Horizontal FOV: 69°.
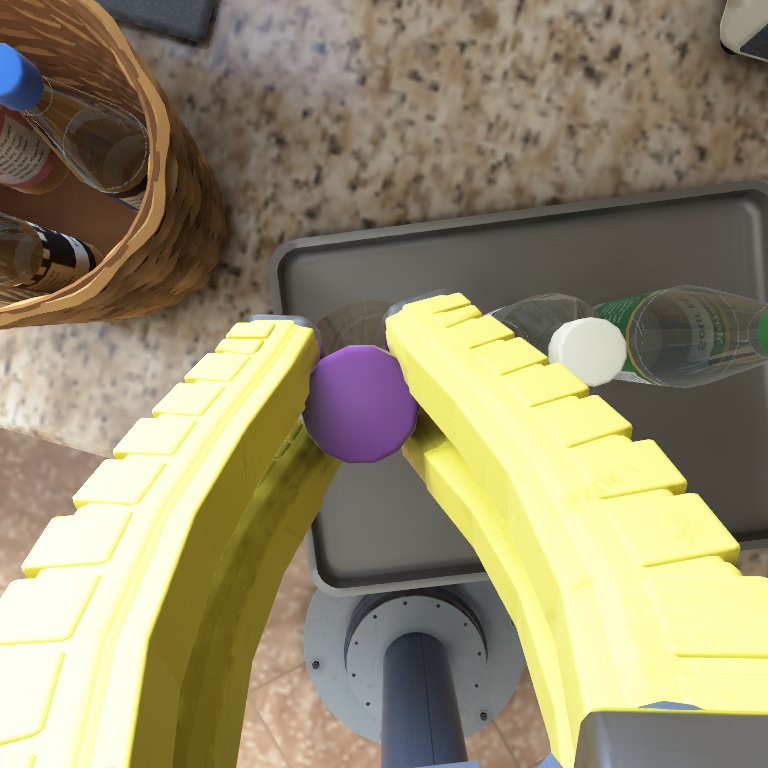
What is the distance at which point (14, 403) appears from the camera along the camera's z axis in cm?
45.8

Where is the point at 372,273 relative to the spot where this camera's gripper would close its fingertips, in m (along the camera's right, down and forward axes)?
(-0.003, -0.089, 0.300)

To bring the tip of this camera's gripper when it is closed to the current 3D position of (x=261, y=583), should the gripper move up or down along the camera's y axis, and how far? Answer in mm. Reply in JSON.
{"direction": "down", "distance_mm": 40}

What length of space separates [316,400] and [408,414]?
0.02m

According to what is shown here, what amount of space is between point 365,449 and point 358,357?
0.071ft

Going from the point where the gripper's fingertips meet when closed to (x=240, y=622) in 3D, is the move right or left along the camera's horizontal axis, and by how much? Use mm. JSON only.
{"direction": "left", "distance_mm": 21}

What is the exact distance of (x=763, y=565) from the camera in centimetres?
45.8

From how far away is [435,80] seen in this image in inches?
17.28

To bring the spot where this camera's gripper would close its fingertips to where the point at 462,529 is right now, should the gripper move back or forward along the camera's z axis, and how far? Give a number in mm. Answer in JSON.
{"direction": "back", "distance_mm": 18}

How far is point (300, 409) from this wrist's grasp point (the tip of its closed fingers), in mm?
26

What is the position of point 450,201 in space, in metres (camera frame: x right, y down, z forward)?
(0.053, -0.144, 0.444)

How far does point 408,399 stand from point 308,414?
23 millimetres

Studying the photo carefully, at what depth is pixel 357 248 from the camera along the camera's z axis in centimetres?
44.4

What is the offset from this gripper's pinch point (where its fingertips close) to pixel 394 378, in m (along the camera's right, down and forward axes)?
(0.008, -0.002, -0.017)

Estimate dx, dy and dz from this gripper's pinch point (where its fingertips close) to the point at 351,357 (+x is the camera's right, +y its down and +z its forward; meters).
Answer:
(-0.002, -0.007, -0.018)

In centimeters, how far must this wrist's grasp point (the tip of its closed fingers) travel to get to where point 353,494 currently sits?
32.3

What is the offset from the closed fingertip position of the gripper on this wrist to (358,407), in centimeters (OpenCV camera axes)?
(0.0, 0.5, -1.6)

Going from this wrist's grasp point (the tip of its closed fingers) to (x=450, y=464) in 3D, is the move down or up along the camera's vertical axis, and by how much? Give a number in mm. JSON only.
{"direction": "down", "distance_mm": 18}

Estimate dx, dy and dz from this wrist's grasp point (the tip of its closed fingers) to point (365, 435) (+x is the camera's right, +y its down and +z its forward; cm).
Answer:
(0.2, 1.1, -1.6)

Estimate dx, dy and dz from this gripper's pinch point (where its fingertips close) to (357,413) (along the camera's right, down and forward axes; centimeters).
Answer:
(0.0, 0.6, -1.6)
